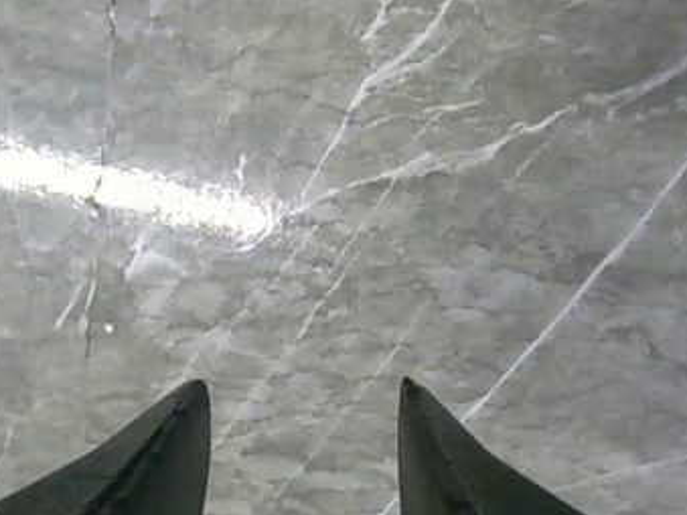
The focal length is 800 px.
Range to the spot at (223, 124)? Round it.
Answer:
It's 11 in away.
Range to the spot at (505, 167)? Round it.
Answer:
It's 11 in away.
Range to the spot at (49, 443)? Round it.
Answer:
It's 14 in away.
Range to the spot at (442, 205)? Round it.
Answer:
It's 11 in away.
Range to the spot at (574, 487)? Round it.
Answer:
It's 13 in away.
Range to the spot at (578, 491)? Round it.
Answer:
It's 13 in away.
